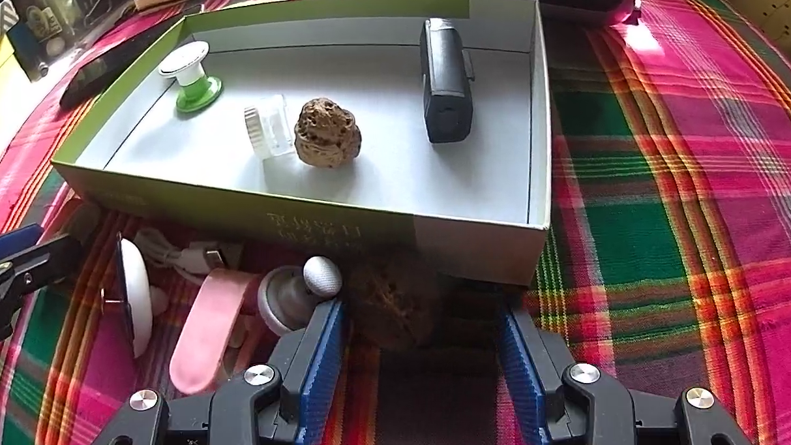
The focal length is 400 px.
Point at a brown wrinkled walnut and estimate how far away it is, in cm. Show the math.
Location: (397, 306)
Opposite edges: (385, 251), (414, 347)
Size in the image = √((414 - 385)² + (347 - 251)²) = 100 px
Actual size ≈ 3.0 cm
Distance from the camera = focal length × actual size / size in the image = 400 × 3.0 / 100 = 12.0 cm
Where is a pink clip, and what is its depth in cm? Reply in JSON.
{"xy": [205, 329], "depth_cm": 10.6}
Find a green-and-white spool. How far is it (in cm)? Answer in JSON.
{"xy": [192, 78], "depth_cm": 20.2}
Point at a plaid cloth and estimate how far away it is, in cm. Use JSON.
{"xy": [713, 215], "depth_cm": 14.0}
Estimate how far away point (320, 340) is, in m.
0.09
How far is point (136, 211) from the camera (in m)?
0.16
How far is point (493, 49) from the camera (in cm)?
21.7
